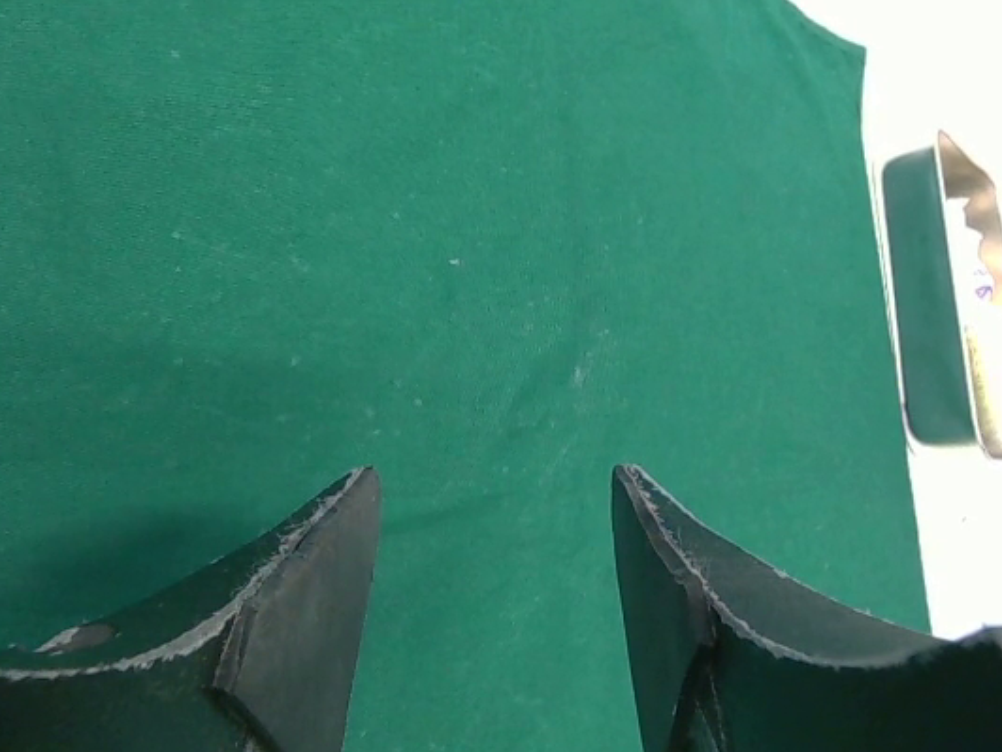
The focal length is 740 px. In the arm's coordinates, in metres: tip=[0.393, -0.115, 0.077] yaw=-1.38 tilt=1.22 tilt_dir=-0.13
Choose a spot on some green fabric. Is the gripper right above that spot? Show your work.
Green fabric: at (460, 195)
Where the gripper would land: (341, 494)
Error right in the image ≈ 0.034 m
Error up in the image ≈ 0.099 m
Image right, in the arm's axes = (cos(yaw), sin(yaw)) = (cos(-1.38), sin(-1.38)) = (0.190, -0.982)
Image up, in the arm's axes = (-sin(yaw), cos(yaw)) = (0.982, 0.190)
Move = error right × image right + error up × image up = 0.034 × (0.190, -0.982) + 0.099 × (0.982, 0.190) = (0.104, -0.015) m
Goal = tip + move = (0.393, -0.115) + (0.104, -0.015) = (0.497, -0.130) m
Length of the move = √(0.104² + (-0.015)²) = 0.105 m
Lined up (within 0.02 m)? 0.105 ≥ 0.02, so no
